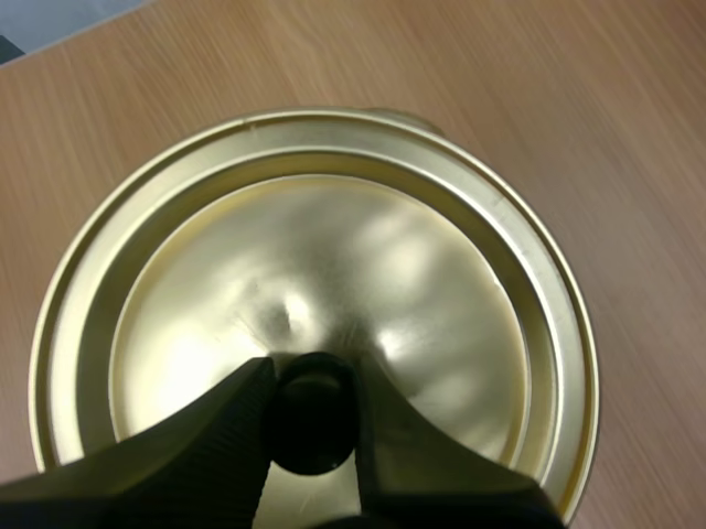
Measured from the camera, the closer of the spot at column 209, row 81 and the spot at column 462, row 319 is the spot at column 462, row 319.
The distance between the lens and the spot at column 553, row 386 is 0.136 meters.
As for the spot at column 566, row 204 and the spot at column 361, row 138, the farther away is the spot at column 566, row 204.
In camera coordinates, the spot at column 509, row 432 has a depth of 0.140 meters.
